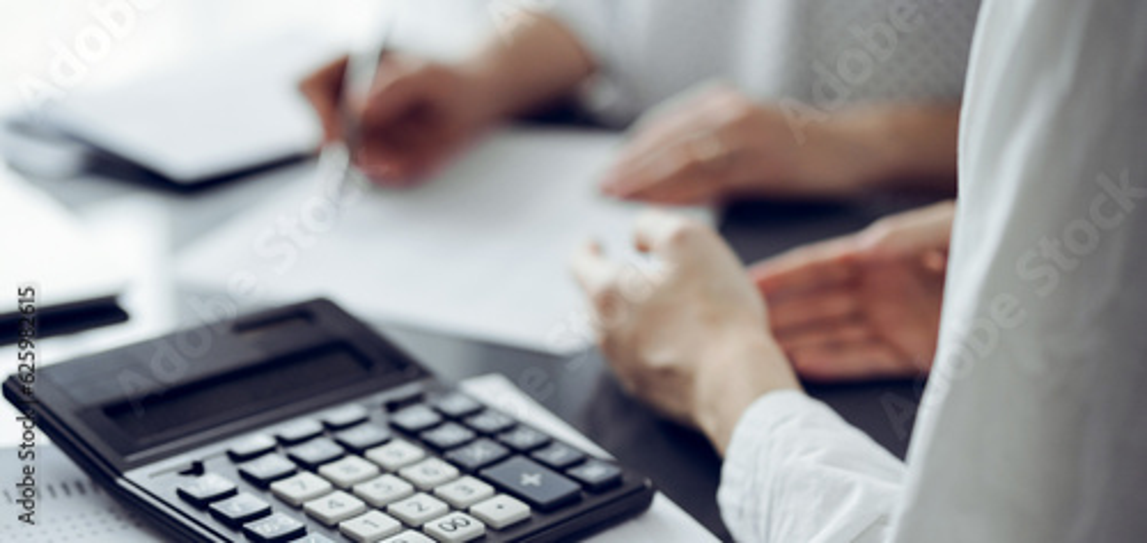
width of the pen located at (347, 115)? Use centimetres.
Close to 1.1 centimetres.
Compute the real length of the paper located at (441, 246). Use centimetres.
Somewhere around 24.4 centimetres.
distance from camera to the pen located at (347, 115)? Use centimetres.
122.4 centimetres from the camera.
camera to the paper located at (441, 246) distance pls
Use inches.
The depth is 43.8 inches.
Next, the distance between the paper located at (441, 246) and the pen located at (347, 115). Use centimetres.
Approximately 15.2 centimetres.
